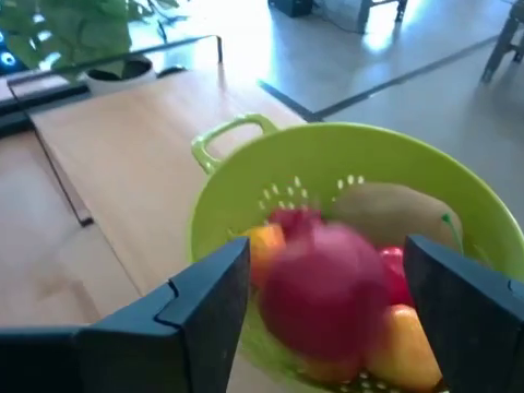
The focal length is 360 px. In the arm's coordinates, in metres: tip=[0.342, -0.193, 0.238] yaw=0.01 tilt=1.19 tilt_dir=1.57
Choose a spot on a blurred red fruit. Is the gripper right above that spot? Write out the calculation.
Blurred red fruit: pixel (325, 288)
Where the gripper would land: (329, 285)
Offset right in the picture ≈ -0.001 m
Offset up in the picture ≈ -0.001 m
Picture right, in the arm's axes = (cos(yaw), sin(yaw)) = (cos(0.01), sin(0.01)) = (1.000, 0.010)
Picture up, in the arm's axes = (-sin(yaw), cos(yaw)) = (-0.010, 1.000)
Move = offset right · picture right + offset up · picture up = -0.001 · (1.000, 0.010) + (-0.001) · (-0.010, 1.000) = (-0.001, -0.001) m
New position = tip + move = (0.342, -0.193) + (-0.001, -0.001) = (0.341, -0.194) m
Distance to move = √((-0.001)² + (-0.001)²) = 0.001 m
Lined up (within 0.02 m)? 0.001 < 0.02, so yes
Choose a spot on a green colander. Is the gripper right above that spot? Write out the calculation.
Green colander: pixel (478, 234)
Where the gripper would land: (329, 285)
Offset right in the picture ≈ 0.085 m
Offset up in the picture ≈ 0.055 m
Picture right, in the arm's axes = (cos(yaw), sin(yaw)) = (cos(0.01), sin(0.01)) = (1.000, 0.010)
Picture up, in the arm's axes = (-sin(yaw), cos(yaw)) = (-0.010, 1.000)
Move = offset right · picture right + offset up · picture up = 0.085 · (1.000, 0.010) + 0.055 · (-0.010, 1.000) = (0.084, 0.056) m
New position = tip + move = (0.342, -0.193) + (0.084, 0.056) = (0.426, -0.137) m
Distance to move = √(0.084² + 0.056²) = 0.101 m
Lined up (within 0.02 m)? 0.101 ≥ 0.02, so no
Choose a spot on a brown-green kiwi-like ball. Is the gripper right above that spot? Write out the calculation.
Brown-green kiwi-like ball: pixel (391, 207)
Where the gripper would land: (329, 285)
Offset right in the picture ≈ 0.037 m
Offset up in the picture ≈ 0.060 m
Picture right, in the arm's axes = (cos(yaw), sin(yaw)) = (cos(0.01), sin(0.01)) = (1.000, 0.010)
Picture up, in the arm's axes = (-sin(yaw), cos(yaw)) = (-0.010, 1.000)
Move = offset right · picture right + offset up · picture up = 0.037 · (1.000, 0.010) + 0.060 · (-0.010, 1.000) = (0.036, 0.060) m
New position = tip + move = (0.342, -0.193) + (0.036, 0.060) = (0.378, -0.133) m
Distance to move = √(0.036² + 0.060²) = 0.070 m
Lined up (within 0.02 m)? 0.070 ≥ 0.02, so no
